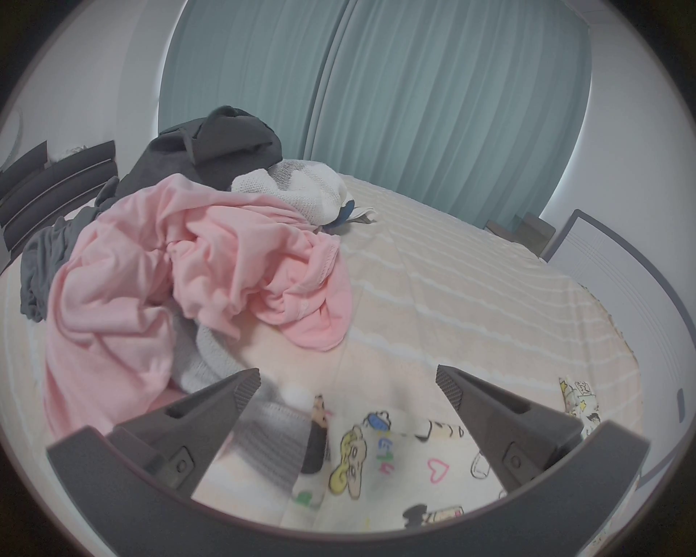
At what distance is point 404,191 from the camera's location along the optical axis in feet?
3.700

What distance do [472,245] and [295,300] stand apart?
656 mm

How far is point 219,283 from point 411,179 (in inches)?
49.54

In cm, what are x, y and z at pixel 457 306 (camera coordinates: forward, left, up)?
(27.4, -17.6, -4.5)

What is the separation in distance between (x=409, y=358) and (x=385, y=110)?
126.9 centimetres

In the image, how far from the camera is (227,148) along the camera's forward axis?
0.132 m

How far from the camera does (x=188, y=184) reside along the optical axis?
9.8 centimetres

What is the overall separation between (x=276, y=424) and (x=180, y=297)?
0.096m

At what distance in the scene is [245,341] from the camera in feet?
0.490

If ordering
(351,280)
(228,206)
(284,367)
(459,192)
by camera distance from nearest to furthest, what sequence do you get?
(228,206)
(284,367)
(351,280)
(459,192)

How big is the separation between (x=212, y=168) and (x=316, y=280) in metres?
0.136

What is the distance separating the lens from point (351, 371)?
15.6 cm

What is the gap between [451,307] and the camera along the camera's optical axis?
0.885ft

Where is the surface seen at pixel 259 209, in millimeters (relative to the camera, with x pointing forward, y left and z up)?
(139, 72, 57)

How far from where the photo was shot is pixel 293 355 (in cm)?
15.3

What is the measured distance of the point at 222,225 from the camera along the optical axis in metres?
0.108

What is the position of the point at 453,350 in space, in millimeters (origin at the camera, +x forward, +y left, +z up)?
(203, -129, -88)

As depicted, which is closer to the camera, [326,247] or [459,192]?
[326,247]

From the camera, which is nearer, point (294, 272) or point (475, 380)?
point (475, 380)

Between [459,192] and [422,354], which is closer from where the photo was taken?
[422,354]

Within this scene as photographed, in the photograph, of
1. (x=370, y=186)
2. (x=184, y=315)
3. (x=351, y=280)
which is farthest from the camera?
(x=370, y=186)

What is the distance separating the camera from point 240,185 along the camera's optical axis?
5.52 inches

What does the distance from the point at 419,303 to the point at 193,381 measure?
0.258 m
